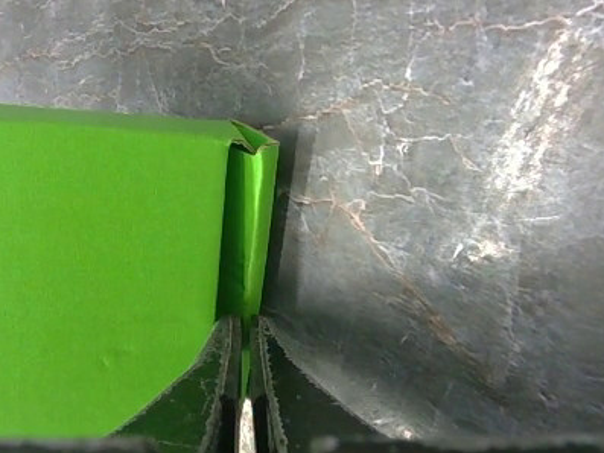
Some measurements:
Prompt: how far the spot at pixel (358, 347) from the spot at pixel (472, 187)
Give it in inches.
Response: 1.8

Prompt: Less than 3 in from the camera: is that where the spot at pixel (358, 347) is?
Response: no

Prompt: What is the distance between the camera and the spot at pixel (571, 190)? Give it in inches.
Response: 3.9

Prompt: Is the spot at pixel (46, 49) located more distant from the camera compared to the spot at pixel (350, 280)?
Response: yes

